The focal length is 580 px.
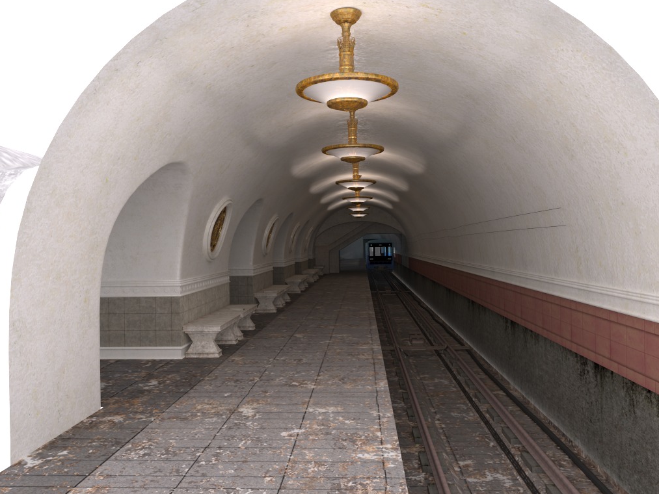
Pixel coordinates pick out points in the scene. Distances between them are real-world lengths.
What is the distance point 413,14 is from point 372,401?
405 cm

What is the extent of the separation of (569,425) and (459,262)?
836 centimetres

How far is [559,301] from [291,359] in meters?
3.98

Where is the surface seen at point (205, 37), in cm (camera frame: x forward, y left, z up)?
(528, 114, 192)

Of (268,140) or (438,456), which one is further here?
(268,140)

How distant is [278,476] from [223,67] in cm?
411

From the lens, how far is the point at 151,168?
670 centimetres

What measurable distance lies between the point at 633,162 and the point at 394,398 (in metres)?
6.36

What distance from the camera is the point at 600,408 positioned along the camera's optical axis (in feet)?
22.9

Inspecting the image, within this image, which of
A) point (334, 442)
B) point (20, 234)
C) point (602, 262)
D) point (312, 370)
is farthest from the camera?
point (312, 370)

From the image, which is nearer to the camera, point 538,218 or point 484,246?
point 538,218

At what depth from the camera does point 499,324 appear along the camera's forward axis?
12.1m

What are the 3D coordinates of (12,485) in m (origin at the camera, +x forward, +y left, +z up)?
(4.24, 2.33, -1.76)

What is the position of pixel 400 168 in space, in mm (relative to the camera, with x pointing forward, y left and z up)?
(15600, -1916, 2119)

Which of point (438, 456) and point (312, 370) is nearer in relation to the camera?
point (438, 456)

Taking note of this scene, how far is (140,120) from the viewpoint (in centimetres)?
576

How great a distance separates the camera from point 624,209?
5.73m

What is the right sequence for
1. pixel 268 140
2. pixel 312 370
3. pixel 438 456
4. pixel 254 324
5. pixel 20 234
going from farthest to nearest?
pixel 254 324
pixel 268 140
pixel 312 370
pixel 438 456
pixel 20 234

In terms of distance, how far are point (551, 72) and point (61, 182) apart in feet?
14.9

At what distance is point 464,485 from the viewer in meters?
6.86

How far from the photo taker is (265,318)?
541 inches

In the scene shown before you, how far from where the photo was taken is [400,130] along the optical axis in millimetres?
10910

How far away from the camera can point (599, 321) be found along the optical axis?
6724mm
